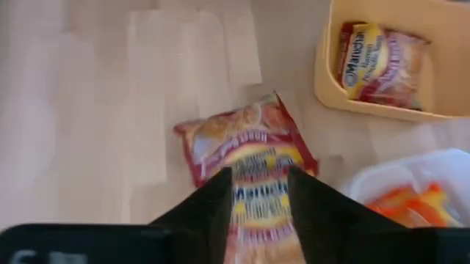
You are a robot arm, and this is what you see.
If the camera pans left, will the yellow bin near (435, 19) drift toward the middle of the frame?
no
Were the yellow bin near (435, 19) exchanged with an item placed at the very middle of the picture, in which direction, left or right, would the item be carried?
right
